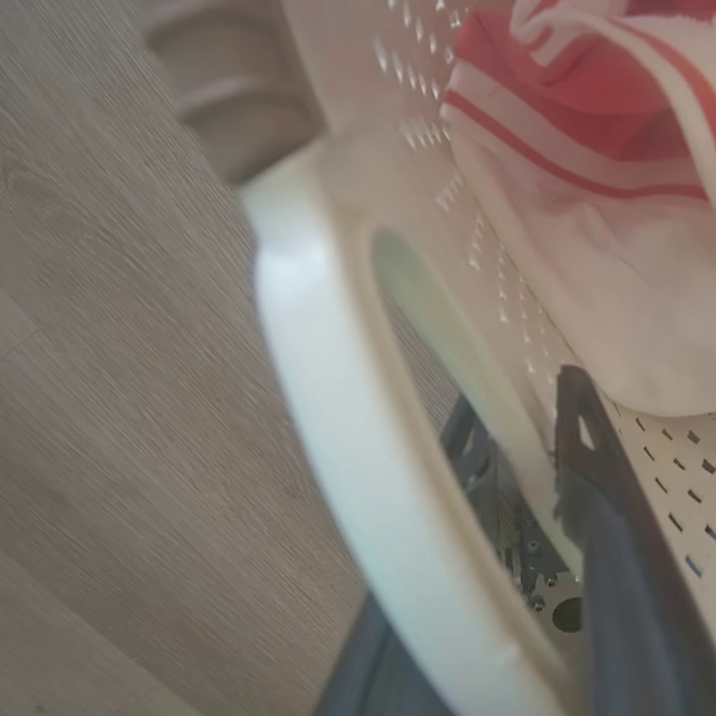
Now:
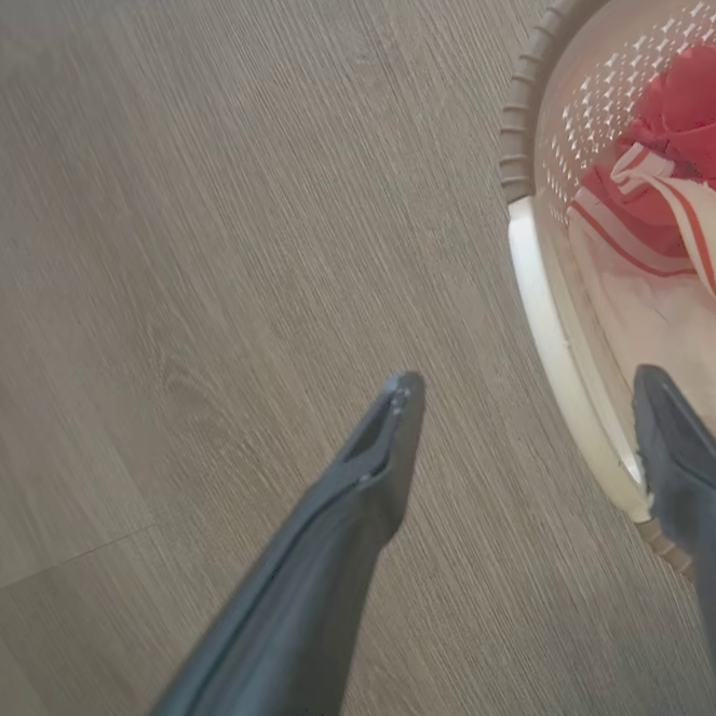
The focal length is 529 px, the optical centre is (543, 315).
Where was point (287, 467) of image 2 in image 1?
[149, 243]
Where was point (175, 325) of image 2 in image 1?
[0, 121]
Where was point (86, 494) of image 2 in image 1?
out of view
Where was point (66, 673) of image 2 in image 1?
out of view
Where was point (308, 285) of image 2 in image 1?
[120, 52]
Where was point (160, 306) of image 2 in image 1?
out of view
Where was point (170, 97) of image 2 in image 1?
out of view
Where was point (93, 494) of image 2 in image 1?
out of view
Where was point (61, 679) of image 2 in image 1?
out of view
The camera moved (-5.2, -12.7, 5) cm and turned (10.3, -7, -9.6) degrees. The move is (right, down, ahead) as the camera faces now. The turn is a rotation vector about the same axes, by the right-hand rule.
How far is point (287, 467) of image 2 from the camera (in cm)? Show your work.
Same point in image 1: (149, 243)
Lens distortion: too large to triangulate
Depth: about 35.5 cm
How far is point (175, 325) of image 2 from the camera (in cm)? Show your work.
Same point in image 1: (0, 121)
Lens distortion: too large to triangulate
Depth: about 34.8 cm
